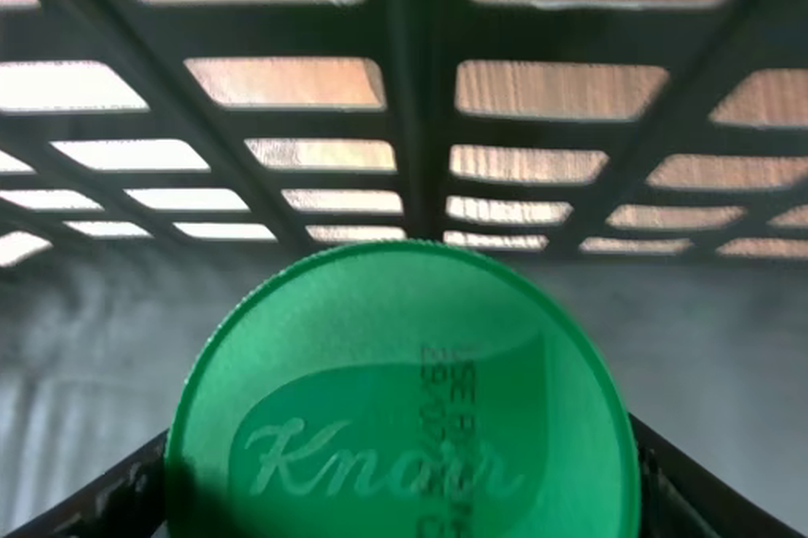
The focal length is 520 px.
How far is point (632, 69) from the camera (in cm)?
6.2
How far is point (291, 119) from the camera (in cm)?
8.0
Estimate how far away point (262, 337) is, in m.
0.071
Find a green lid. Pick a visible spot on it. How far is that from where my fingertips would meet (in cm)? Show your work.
Where the fingertips would meet: pixel (406, 436), depth ≈ 9.5 cm
Green lid: pixel (400, 410), depth ≈ 6.7 cm
Forward = object depth − fingertip depth = 6.7 − 9.5 = -2.8 cm
Right of the fingertips ≈ 0.0 cm
Down from the fingertips ≈ -1.3 cm
Straight-line distance = √(forward² + right² + down²) = √((-2.8)² + 0.0² + (-1.3)²) = 3.1 cm
